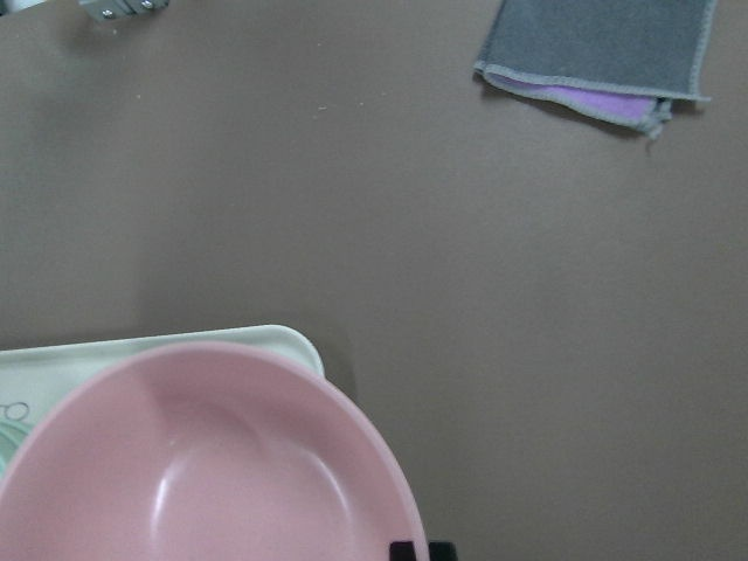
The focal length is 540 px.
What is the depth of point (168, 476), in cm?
21.4
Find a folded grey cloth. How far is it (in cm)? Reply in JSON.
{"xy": [596, 48], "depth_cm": 33.9}
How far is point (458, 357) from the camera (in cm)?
32.9
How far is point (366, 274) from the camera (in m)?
0.349
